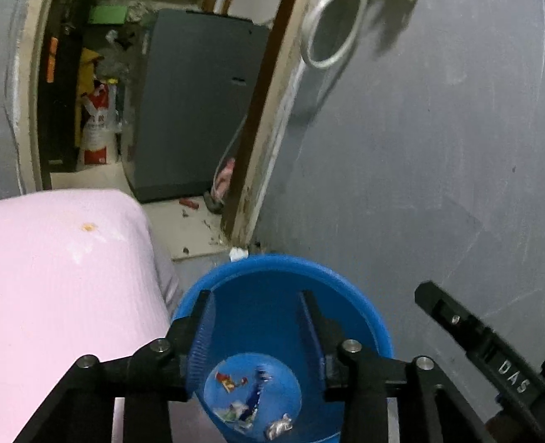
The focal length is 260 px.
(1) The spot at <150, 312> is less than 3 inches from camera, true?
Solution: No.
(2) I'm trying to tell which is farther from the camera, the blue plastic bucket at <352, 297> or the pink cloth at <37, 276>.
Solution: blue plastic bucket
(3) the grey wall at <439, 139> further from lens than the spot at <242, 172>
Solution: No.
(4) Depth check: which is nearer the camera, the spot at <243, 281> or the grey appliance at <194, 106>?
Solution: spot at <243, 281>
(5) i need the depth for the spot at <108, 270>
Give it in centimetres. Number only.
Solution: 16.0
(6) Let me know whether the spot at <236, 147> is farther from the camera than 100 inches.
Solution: No.
